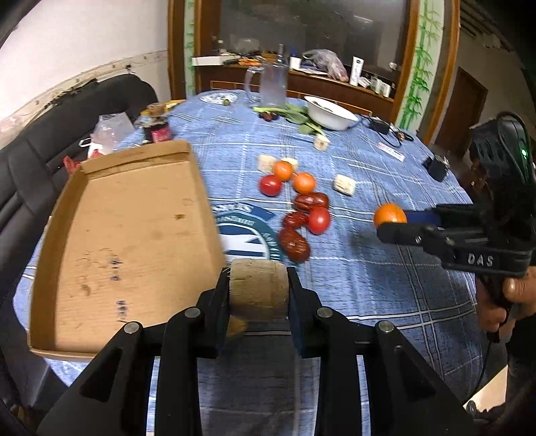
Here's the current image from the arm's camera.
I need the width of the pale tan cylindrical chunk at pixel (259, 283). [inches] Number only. 1.1
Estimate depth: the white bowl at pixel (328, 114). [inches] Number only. 17.0
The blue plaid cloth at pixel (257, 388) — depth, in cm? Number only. 12.1
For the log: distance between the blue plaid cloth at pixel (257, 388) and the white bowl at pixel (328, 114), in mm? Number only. 523
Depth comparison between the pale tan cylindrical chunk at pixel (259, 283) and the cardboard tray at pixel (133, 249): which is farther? cardboard tray
